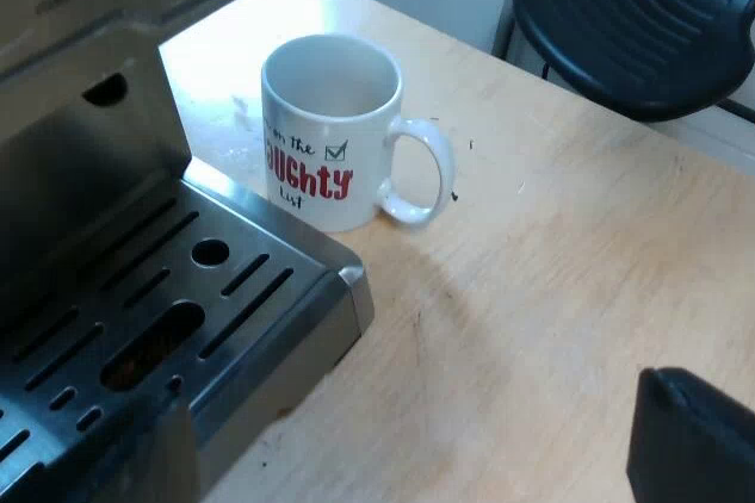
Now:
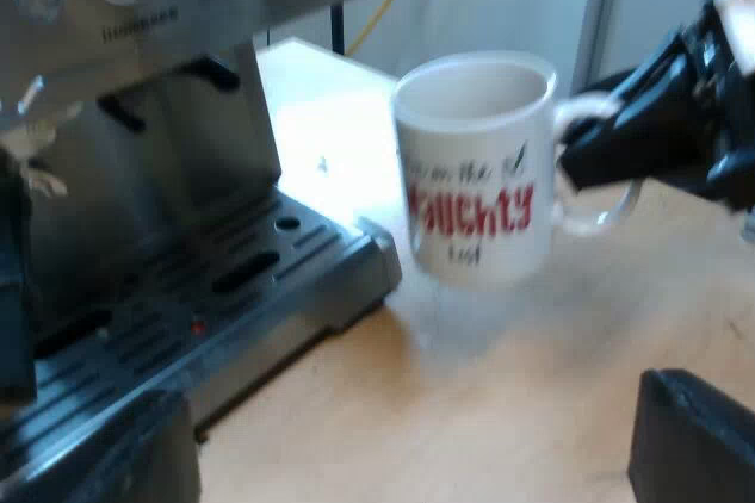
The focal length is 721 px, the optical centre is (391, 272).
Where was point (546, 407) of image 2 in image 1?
[577, 501]
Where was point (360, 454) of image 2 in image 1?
out of view
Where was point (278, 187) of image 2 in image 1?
[185, 181]
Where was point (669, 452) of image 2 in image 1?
on the gripper
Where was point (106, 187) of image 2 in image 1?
out of view
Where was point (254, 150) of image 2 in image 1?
[151, 135]
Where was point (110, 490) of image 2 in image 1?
on the gripper
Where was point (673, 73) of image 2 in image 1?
out of view
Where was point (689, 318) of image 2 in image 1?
[730, 345]
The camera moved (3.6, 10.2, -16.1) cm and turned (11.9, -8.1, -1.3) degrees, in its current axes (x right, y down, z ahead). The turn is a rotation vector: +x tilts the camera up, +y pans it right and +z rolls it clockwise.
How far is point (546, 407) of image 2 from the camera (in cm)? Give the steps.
In image 1: (577, 501)
Lens distortion: small
With the camera's turn undone = (577, 501) rotated by (-11.9, 8.1, 1.3) degrees = (708, 704)
Disparity in y = 704 - 407 = 297 px
Pixels from centre = 704 - 272 = 432 px
Depth = (focal length · move down - pixels from centre · move ahead) / disparity = (721 · 10.2 - 432 · (-16.1)) / 297 = (7354.2 - (-6955.2)) / 297 = 14309.4 / 297 = 48.2 cm
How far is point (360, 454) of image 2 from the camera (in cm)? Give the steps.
In image 1: out of view, so can't triangulate
Depth by eye ≈ 44.8 cm
